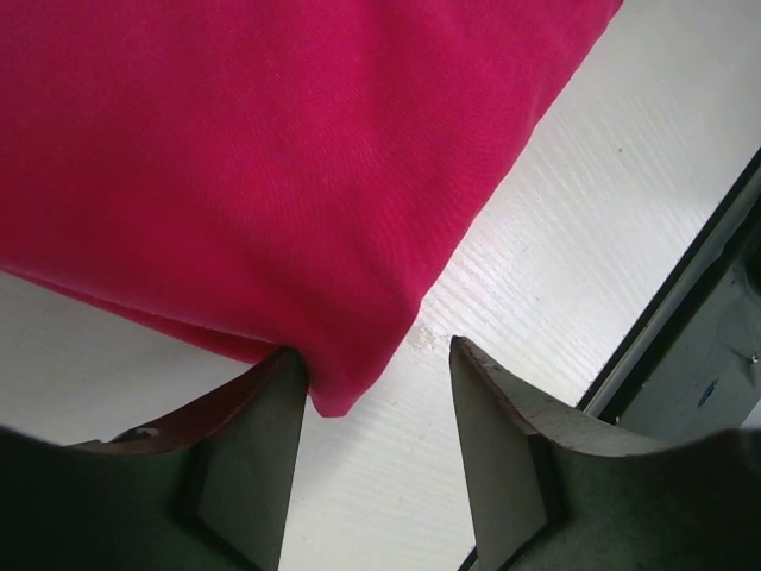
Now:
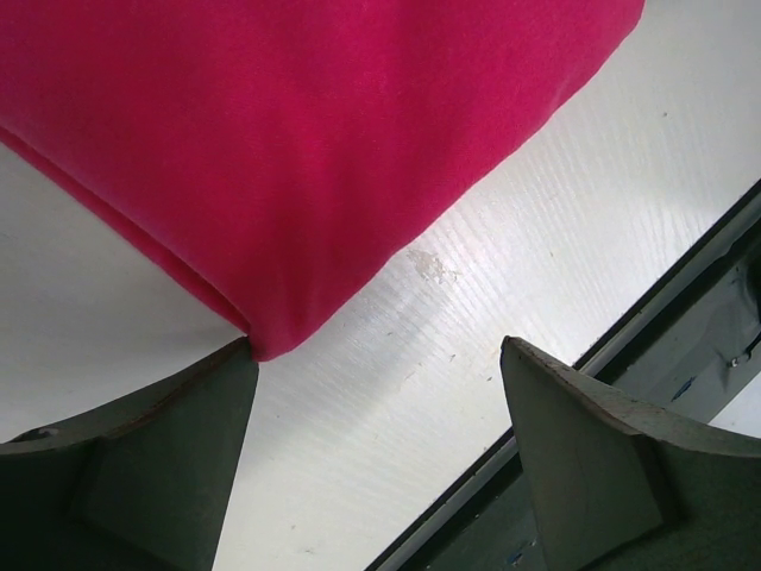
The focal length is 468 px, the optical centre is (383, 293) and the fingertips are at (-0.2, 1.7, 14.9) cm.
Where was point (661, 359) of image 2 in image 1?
[677, 369]
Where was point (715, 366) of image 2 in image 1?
[735, 366]
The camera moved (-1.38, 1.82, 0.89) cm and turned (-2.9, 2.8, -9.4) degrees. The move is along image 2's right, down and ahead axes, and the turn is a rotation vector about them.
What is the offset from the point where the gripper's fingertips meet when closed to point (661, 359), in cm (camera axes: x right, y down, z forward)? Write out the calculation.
In image 1: (677, 369)
Lens distortion: small
Without the rotation = (677, 369) rotated by (2.9, -2.8, 9.4) degrees = (630, 386)
Shift in x = 630 - 661 = -31 px
Pixels from centre = 630 - 383 = 247 px
Depth = (focal length * move right - pixels from centre * move ahead) / shift = (468 * (-1.38) - 247 * 0.89) / (-31) = (-645.84 - 219.83) / (-31) = -865.67 / (-31) = 27.9 cm
Right of the camera ≈ 16.8 cm
Down from the camera ≈ 4.0 cm
From the fingertips = (right, down, depth) - fingertips = (16.8, 4.0, 27.9) - (-0.2, 1.7, 14.9) = (17.0, 2.3, 13.0) cm
Between the fingers? no
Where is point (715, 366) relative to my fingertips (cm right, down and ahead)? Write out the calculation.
In image 1: (735, 366)
Lens distortion: small
Without the rotation = (735, 366) rotated by (2.9, -2.8, 9.4) degrees = (684, 392)
Shift in x = 684 - 715 = -31 px
Pixels from centre = 684 - 383 = 301 px
Depth = (focal length * move right - pixels from centre * move ahead) / shift = (468 * (-1.38) - 301 * 0.89) / (-31) = (-645.84 - 267.89) / (-31) = -913.73 / (-31) = 29.5 cm
Right of the camera ≈ 21.2 cm
Down from the camera ≈ 4.7 cm
From the fingertips = (right, down, depth) - fingertips = (21.2, 4.7, 29.5) - (-0.2, 1.7, 14.9) = (21.4, 3.0, 14.6) cm
Between the fingers? no
